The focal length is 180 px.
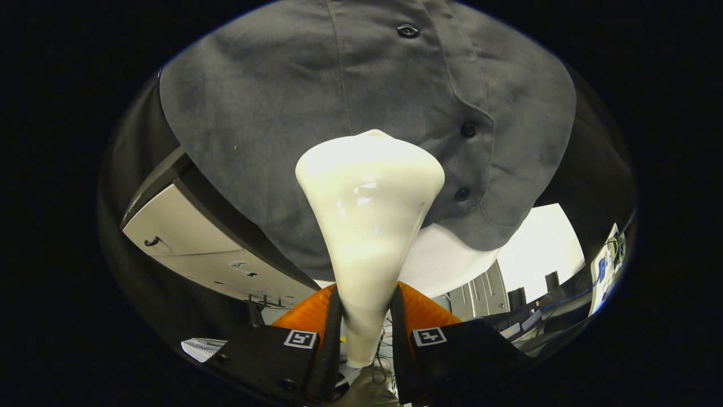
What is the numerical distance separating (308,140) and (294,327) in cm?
13.2

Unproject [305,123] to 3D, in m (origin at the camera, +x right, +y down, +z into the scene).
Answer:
(-0.041, -0.063, 0.106)

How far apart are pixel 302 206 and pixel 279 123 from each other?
0.077 m

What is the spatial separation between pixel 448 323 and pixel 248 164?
6.93 inches

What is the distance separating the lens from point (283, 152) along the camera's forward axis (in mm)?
114

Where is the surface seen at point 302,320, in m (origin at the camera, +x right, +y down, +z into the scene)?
(-0.036, 0.073, 0.077)

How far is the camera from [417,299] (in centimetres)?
10.2

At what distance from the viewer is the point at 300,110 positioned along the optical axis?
0.324ft

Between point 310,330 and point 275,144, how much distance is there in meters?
0.134

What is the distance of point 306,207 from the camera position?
14.2 centimetres

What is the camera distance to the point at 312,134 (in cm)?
11.1

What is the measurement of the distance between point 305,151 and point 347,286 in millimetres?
109

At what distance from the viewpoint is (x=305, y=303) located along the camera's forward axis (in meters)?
0.097

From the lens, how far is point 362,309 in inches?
4.06

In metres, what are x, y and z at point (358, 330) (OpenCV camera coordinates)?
(-0.006, 0.106, 0.103)

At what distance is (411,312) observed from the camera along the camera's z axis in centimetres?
8.6

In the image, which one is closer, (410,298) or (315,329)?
(315,329)

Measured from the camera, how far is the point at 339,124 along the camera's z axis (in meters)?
0.111

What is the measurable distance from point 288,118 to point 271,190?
0.064 meters
